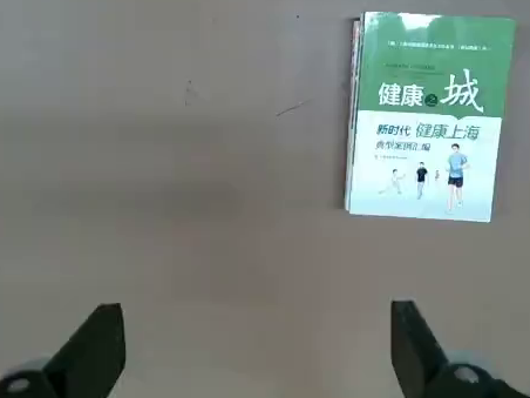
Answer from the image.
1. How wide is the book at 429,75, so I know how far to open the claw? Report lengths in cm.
Approx. 17.9 centimetres.
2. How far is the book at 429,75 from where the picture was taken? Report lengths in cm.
Approx. 52.6 centimetres.
